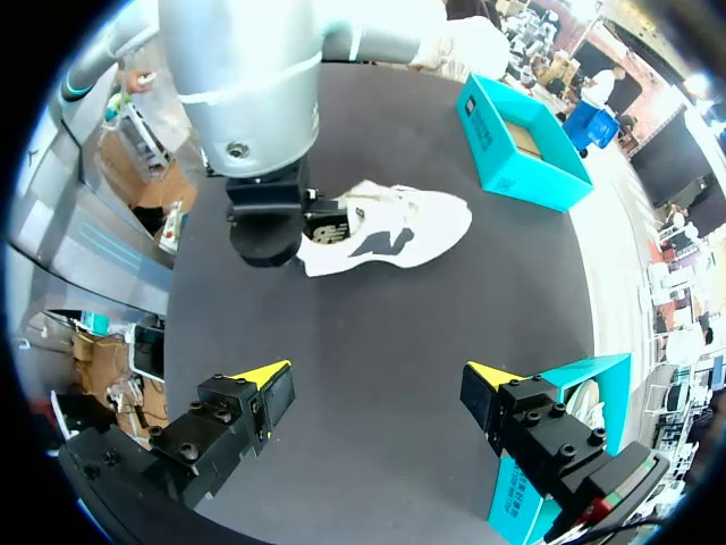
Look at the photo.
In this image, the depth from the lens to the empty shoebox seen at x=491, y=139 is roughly 42.0 centimetres.
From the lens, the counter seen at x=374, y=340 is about 36.5 centimetres away.
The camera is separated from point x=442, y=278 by 40.9 centimetres.
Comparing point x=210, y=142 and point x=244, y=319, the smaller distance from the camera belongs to point x=210, y=142.
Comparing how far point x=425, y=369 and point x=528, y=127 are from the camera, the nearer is point x=425, y=369.
